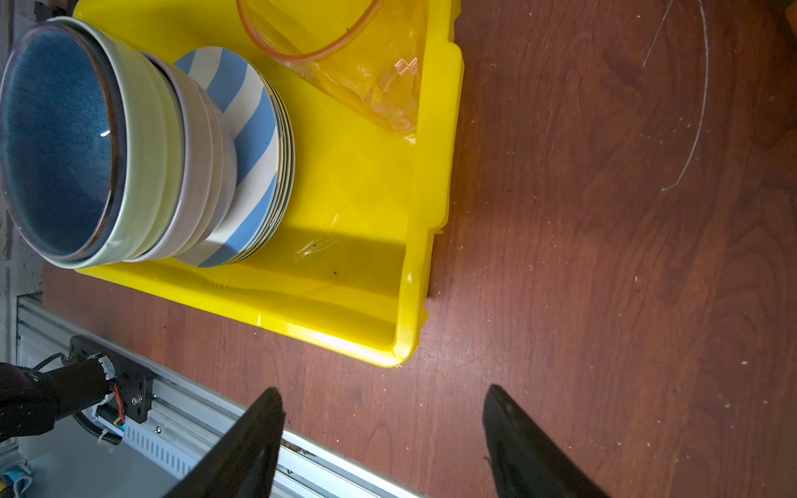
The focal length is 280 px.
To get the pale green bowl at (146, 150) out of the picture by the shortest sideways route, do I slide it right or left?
Left.
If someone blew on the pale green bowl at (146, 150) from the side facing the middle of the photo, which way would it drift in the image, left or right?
Left.
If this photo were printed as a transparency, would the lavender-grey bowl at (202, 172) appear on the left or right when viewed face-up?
Left.
